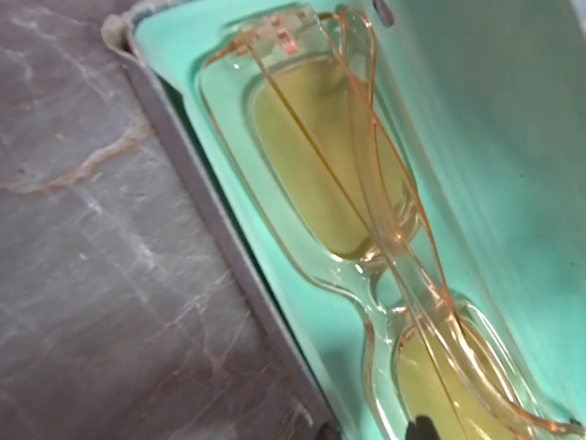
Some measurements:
Query: distance camera pixel <307, 415>
Result: Approximately 11.3 cm
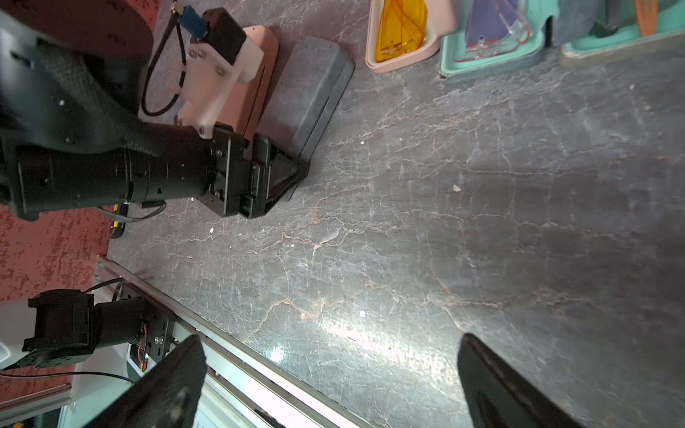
Query: distance camera pixel <136, 155>
Result: Approximately 16.5 cm
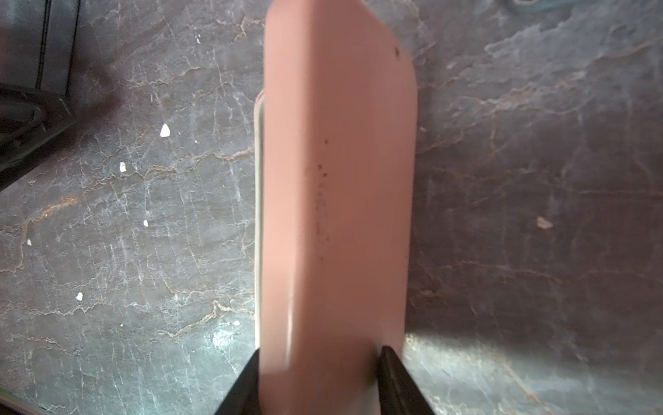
Query: distance camera pixel <449, 120>
Result: Approximately 12.6 cm
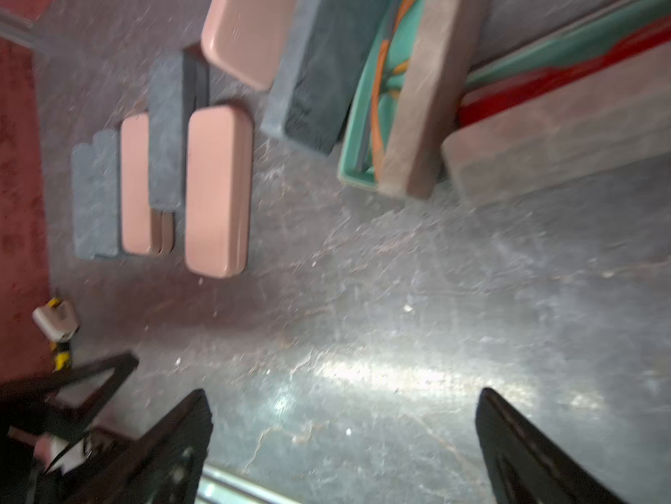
Query: distance camera pixel <276, 27>
Result: Approximately 23.5 cm
